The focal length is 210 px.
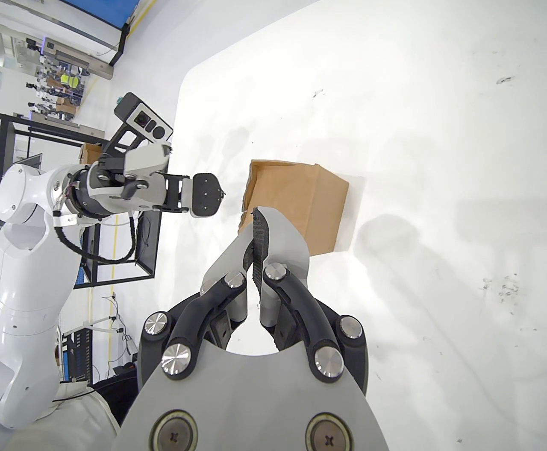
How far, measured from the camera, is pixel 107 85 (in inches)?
130.26

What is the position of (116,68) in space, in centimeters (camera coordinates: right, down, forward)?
(-238.6, -240.3, 314.4)

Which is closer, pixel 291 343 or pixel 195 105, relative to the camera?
pixel 291 343

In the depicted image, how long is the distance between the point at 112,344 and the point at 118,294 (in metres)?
0.567

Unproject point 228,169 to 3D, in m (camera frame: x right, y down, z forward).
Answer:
(-0.064, -0.085, 0.368)

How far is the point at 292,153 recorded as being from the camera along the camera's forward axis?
279mm

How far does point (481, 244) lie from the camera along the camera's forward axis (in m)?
0.151

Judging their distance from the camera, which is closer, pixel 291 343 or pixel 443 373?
pixel 291 343

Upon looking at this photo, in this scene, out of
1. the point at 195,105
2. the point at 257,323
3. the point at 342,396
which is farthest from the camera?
the point at 195,105

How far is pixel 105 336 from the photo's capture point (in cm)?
232.1

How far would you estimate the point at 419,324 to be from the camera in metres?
0.176

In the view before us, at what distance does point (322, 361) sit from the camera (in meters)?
0.055

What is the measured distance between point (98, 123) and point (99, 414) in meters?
4.273

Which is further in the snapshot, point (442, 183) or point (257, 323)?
point (257, 323)

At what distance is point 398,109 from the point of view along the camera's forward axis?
0.642 feet

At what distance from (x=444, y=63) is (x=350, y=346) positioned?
253mm

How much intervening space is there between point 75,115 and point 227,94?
4984mm

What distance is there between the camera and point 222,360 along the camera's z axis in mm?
57

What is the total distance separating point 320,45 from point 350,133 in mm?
136

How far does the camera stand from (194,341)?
6.0 centimetres

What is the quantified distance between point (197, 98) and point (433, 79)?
42.9cm

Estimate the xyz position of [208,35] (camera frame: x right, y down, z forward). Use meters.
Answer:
(-0.432, -1.434, 1.542)

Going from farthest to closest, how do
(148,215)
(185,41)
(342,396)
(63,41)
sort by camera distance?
(63,41)
(185,41)
(148,215)
(342,396)
